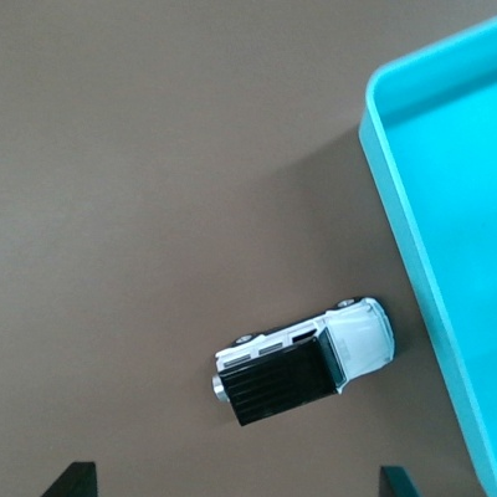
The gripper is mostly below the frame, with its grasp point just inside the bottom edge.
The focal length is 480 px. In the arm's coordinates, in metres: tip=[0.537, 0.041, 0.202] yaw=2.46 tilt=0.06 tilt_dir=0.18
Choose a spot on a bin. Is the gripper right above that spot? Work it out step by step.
Bin: at (420, 247)
Going straight down, the gripper lands at: (265, 348)
Gap right in the image ≈ 0.086 m
Gap up in the image ≈ 0.071 m
Image right, in the arm's axes = (cos(yaw), sin(yaw)) = (cos(2.46), sin(2.46)) = (-0.777, 0.630)
Image up, in the arm's axes = (-sin(yaw), cos(yaw)) = (-0.630, -0.777)
Move = gap right × image right + gap up × image up = 0.086 × (-0.777, 0.630) + 0.071 × (-0.630, -0.777) = (-0.112, -0.001) m
New position = tip + move = (0.537, 0.041) + (-0.112, -0.001) = (0.425, 0.040) m
Length of the move = √((-0.112)² + (-0.001)²) = 0.112 m
Lined up (within 0.02 m)? 0.112 ≥ 0.02, so no
